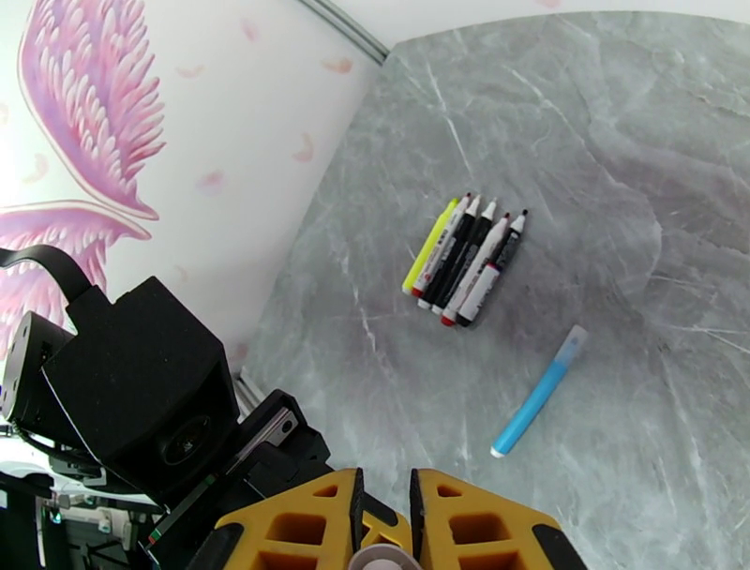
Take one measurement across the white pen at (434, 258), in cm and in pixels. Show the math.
Physical span ≈ 12.7 cm
Endpoints: (416, 295), (466, 193)
Apparent span = √((466 − 416)² + (295 − 193)²) = 114 px
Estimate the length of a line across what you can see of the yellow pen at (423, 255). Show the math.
Physical span ≈ 11.9 cm
Endpoints: (405, 293), (451, 200)
Apparent span = √((451 − 405)² + (293 − 200)²) = 104 px
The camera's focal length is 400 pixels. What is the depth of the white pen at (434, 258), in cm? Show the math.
Distance from the camera = focal length × physical span ÷ apparent span = 400 × 12.7 ÷ 114 = 44.6 cm
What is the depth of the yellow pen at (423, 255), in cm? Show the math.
Distance from the camera = focal length × physical span ÷ apparent span = 400 × 11.9 ÷ 104 = 45.8 cm
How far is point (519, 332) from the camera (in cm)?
35.0
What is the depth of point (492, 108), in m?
0.459
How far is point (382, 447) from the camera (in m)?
0.413
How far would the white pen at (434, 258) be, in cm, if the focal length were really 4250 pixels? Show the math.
Distance from the camera = focal length × physical span ÷ apparent span = 4250 × 12.7 ÷ 114 = 473.5 cm
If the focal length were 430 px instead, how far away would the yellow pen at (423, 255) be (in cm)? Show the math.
Distance from the camera = focal length × physical span ÷ apparent span = 430 × 11.9 ÷ 104 = 49.2 cm
